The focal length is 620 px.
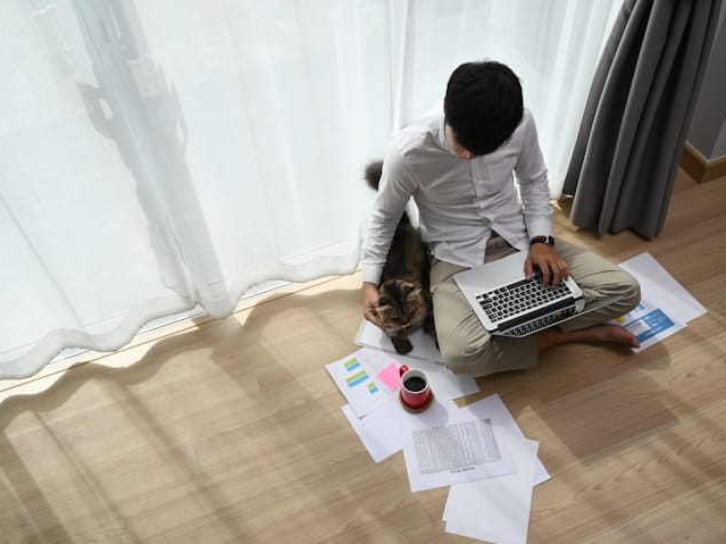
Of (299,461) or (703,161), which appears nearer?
(299,461)

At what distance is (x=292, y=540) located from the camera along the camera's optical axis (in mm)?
1521

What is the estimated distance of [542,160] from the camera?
1.71 metres

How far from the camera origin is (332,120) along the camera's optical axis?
1.62 metres

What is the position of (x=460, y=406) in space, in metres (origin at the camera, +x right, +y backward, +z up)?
(0.27, -1.71, -0.37)

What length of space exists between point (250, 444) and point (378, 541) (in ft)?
1.41

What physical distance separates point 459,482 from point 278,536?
469 mm

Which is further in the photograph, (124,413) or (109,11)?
(124,413)

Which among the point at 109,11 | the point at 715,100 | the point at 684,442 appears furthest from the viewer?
the point at 715,100

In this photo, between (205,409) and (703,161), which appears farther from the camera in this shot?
(703,161)

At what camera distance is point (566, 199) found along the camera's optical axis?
86.7 inches

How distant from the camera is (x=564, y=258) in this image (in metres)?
1.78

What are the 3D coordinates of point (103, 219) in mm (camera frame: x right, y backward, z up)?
(-656, -1581, 132)

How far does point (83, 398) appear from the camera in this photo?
180 cm

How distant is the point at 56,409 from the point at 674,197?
2134 millimetres

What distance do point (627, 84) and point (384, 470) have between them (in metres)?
1.28

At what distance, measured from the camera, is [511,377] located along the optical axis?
1.76 meters

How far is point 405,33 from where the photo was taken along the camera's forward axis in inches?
60.3

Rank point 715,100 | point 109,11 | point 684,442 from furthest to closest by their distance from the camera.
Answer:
point 715,100, point 684,442, point 109,11

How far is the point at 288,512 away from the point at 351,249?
80 cm

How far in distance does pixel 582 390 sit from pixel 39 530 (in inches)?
57.9

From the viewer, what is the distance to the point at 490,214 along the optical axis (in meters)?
1.70

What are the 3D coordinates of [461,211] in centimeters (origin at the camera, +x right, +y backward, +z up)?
(27, -170, 17)
